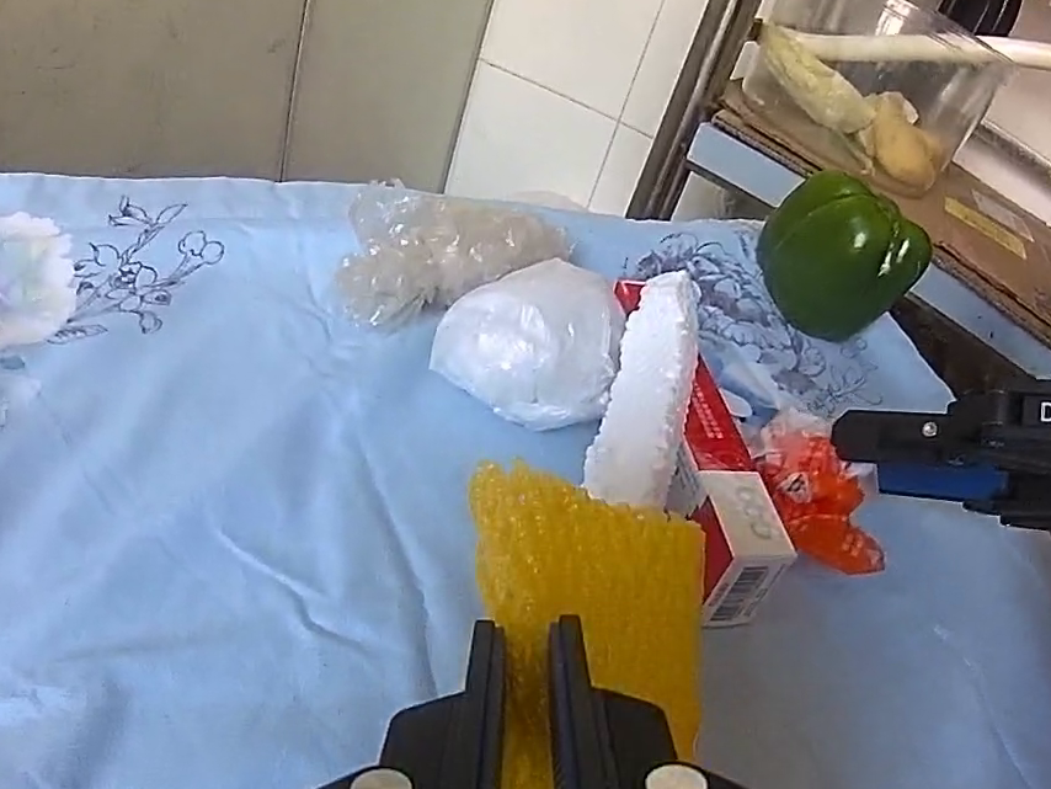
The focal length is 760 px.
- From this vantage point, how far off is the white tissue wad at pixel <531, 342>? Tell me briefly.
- Estimated at 244 mm.
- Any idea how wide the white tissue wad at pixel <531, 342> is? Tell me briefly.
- Somewhere near 60 mm.
